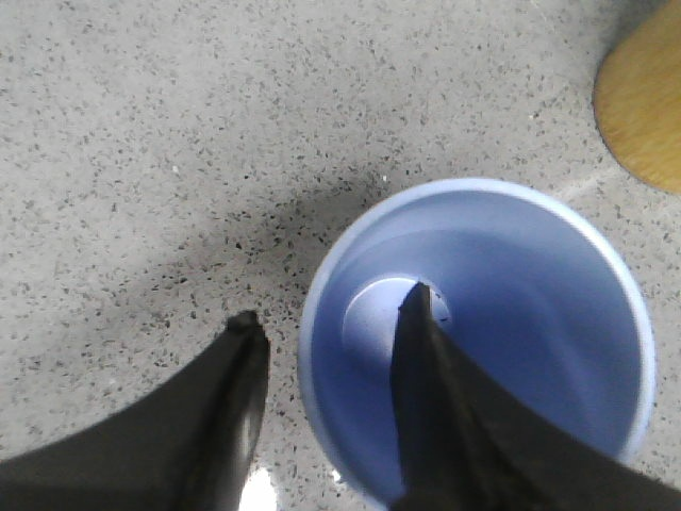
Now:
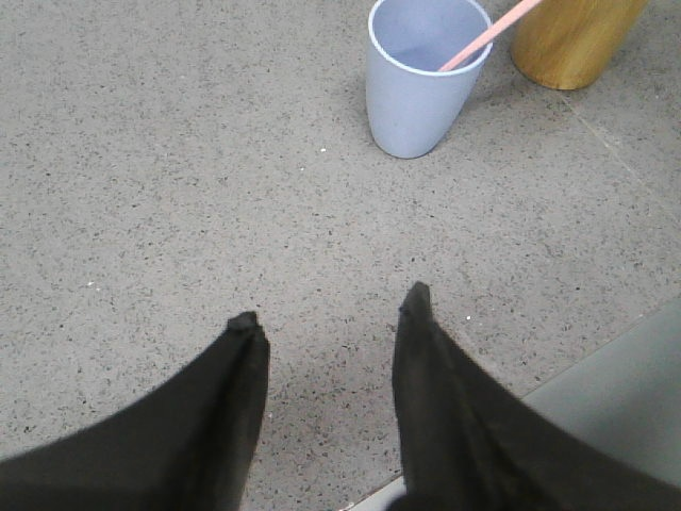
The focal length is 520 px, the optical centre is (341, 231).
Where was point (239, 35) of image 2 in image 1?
[46, 118]
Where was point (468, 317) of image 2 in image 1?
out of view
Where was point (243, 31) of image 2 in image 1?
[52, 106]
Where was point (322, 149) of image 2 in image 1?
hidden
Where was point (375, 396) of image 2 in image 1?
out of view
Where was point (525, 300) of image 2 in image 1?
out of view
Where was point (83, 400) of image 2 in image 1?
out of view
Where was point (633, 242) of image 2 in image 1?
out of view
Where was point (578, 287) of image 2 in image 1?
out of view
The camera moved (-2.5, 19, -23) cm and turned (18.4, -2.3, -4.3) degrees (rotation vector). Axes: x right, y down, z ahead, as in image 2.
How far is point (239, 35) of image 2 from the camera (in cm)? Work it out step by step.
Same point in image 1: (46, 118)
Lens distortion: small
With the camera's turn undone = (46, 118) rotated by (-18.4, 2.3, 4.3) degrees = (82, 267)
Disparity in y = 267 - 35 = 232 px
Pixels from centre = 267 - 231 = 36 px
Depth = (focal length * move down - pixels from centre * move ahead) / disparity = (520 * 19 - 36 * (-23)) / 232 = (9880 - (-828)) / 232 = 10708 / 232 = 46.2 cm
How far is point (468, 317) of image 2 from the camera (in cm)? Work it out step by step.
Same point in image 1: out of view, so can't triangulate
Depth: about 35.2 cm
